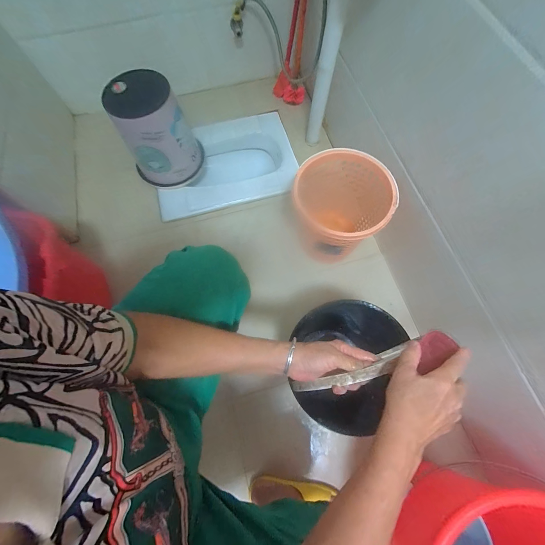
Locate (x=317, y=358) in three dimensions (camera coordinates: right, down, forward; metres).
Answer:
(0.062, 0.118, 0.361)

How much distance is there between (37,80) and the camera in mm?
1059

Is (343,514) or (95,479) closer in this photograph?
(95,479)

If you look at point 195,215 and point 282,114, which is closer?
point 195,215

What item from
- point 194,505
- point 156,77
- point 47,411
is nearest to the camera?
point 47,411

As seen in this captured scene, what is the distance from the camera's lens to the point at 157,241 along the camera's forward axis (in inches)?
37.85

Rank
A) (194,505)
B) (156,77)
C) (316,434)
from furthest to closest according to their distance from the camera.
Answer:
(156,77)
(316,434)
(194,505)

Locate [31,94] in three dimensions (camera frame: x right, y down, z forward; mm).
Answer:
(-984, -727, 1078)

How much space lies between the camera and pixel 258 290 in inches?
33.02

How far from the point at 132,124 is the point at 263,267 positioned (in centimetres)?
59.3

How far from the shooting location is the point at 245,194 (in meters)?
0.998

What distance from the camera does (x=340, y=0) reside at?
0.672m

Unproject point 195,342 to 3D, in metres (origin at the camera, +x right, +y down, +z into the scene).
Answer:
(-0.099, 0.090, 0.340)

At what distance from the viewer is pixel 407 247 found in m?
0.804

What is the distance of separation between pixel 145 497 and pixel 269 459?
1.861 feet

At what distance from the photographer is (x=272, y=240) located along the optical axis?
3.029ft

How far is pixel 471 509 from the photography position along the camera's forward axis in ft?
1.295

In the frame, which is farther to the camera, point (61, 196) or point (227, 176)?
point (227, 176)

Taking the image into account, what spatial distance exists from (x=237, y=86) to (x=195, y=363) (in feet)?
4.539

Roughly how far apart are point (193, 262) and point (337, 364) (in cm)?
24.9

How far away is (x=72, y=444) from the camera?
0.199 meters

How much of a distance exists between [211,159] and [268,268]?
615mm

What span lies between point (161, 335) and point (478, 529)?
77.2 cm
